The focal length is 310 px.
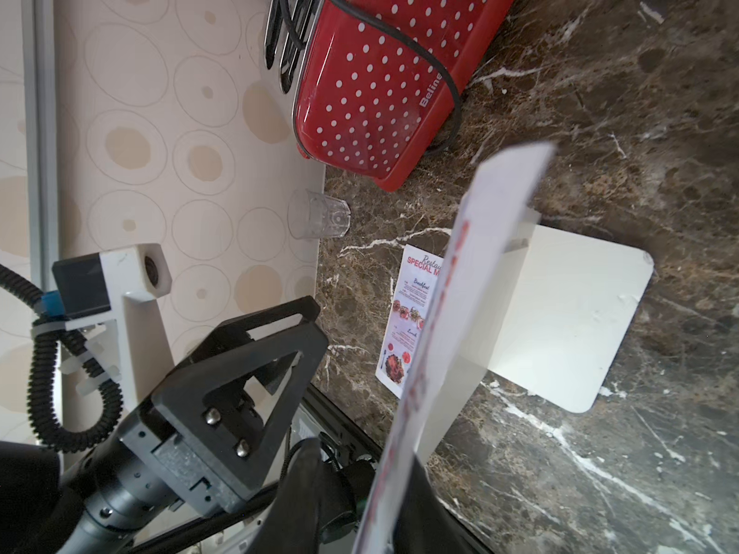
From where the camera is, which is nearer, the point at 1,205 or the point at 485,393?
the point at 485,393

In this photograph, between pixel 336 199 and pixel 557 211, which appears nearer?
pixel 557 211

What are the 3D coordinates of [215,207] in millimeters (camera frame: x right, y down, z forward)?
(-290, -122, 567)

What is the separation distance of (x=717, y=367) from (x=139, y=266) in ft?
1.28

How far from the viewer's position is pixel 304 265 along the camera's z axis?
70.9 cm

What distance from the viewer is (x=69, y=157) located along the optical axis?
427 mm

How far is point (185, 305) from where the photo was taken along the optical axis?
563 millimetres

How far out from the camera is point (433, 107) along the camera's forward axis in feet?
1.24

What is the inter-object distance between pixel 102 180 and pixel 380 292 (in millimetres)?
459

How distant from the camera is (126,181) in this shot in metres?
0.47

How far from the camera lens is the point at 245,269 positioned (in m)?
0.62

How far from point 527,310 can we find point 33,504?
0.37m

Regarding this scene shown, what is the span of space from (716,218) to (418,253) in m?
0.27

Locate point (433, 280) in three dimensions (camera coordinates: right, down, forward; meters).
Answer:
(0.084, 0.005, 0.420)

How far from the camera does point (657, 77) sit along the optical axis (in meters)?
0.26

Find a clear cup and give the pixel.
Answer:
[319,213]

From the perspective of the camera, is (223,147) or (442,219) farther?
(223,147)

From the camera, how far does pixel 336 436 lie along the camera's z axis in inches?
22.89
